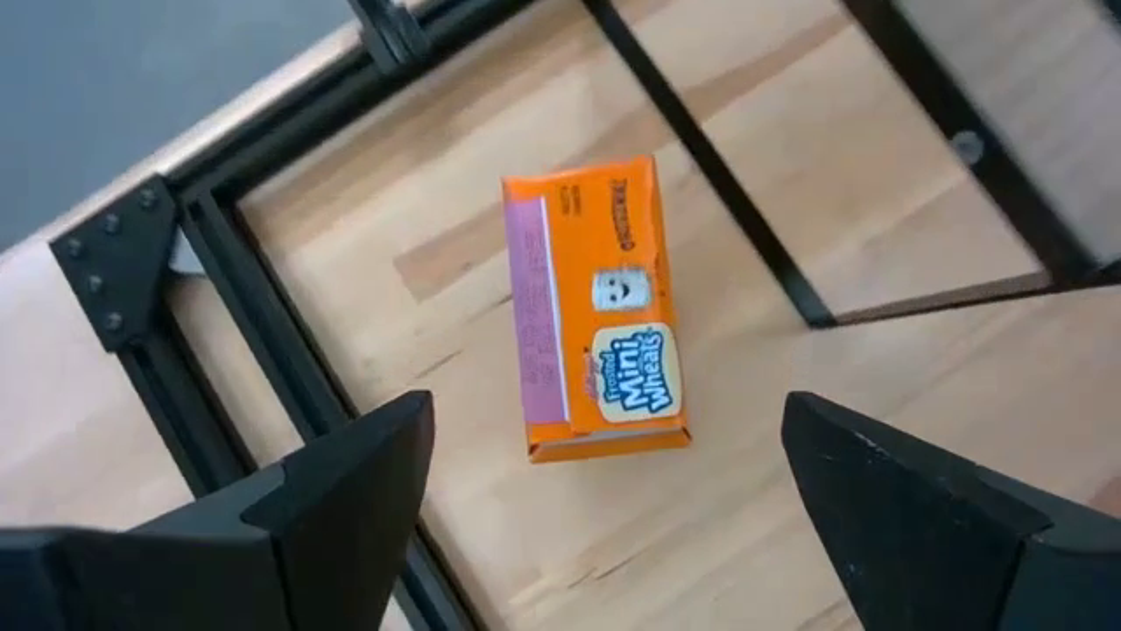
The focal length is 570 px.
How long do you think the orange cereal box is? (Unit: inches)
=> 3
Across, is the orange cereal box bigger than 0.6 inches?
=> Yes
